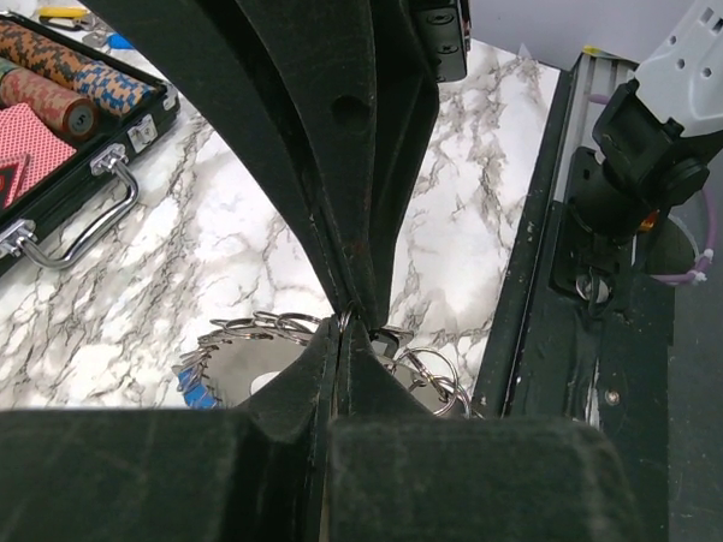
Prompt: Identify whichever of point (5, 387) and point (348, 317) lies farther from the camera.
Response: The more distant is point (5, 387).

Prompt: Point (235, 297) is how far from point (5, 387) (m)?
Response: Best guess: 0.162 m.

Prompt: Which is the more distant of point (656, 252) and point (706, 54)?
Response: Point (656, 252) is deeper.

